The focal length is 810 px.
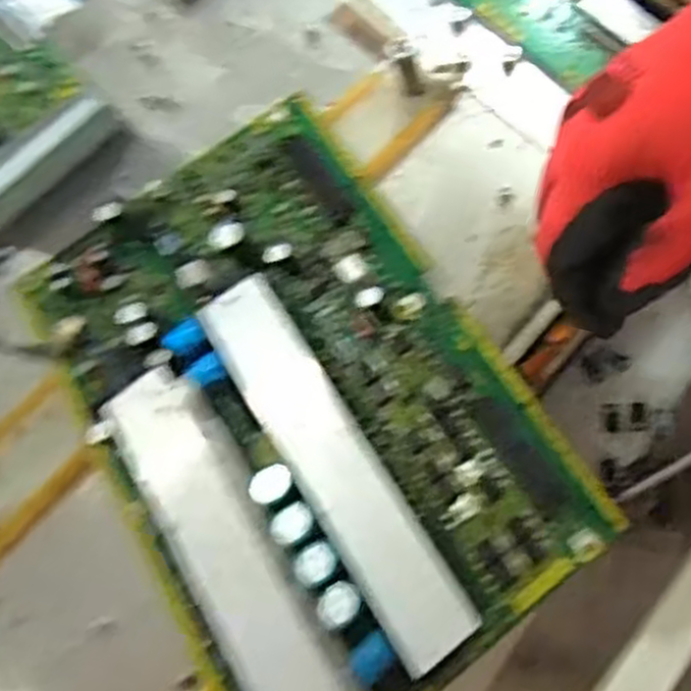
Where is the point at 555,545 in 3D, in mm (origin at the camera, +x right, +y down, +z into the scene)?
(100, 89, 393)

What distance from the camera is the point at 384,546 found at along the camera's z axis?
38.2 centimetres

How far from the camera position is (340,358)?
438 mm

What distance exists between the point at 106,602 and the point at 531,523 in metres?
0.213

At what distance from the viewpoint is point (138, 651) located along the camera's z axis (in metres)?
0.462

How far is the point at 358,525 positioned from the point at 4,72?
0.331 m

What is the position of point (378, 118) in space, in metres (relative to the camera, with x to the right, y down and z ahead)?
(0.020, -0.135, 0.472)

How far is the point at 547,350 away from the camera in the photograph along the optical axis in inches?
16.43

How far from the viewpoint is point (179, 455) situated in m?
0.416

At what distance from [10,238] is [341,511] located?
0.260 meters

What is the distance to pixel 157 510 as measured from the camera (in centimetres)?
41.9

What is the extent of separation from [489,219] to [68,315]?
0.759ft

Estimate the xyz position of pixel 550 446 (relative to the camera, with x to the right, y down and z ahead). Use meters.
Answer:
(0.102, 0.047, 0.403)

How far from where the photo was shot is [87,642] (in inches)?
18.46

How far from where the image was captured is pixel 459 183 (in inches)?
18.23

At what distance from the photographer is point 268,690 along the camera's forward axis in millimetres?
388
